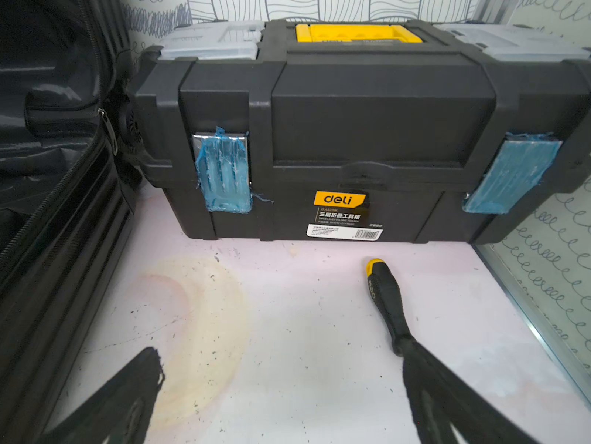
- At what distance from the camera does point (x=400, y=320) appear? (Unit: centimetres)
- 24.1 centimeters
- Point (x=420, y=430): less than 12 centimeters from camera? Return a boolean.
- true
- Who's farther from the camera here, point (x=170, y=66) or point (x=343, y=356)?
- point (x=343, y=356)
